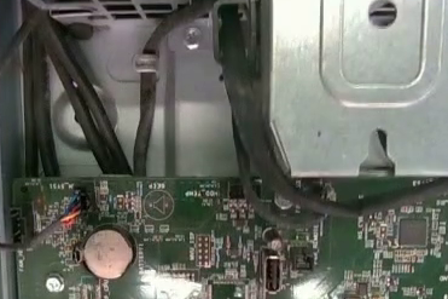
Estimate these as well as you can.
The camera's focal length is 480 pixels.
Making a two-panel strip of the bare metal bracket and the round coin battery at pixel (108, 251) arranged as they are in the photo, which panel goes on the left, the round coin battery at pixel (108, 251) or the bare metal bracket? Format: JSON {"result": "the round coin battery"}
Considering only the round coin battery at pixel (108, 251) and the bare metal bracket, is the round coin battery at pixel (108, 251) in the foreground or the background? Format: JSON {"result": "the background"}
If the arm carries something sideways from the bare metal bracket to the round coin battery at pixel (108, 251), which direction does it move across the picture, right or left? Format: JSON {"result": "left"}
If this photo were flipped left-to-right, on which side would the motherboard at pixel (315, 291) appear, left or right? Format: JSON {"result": "left"}
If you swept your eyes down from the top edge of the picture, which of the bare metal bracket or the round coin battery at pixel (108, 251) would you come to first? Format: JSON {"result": "the bare metal bracket"}
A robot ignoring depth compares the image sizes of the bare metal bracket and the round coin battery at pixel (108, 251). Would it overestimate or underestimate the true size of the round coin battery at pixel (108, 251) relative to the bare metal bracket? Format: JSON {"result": "underestimate"}
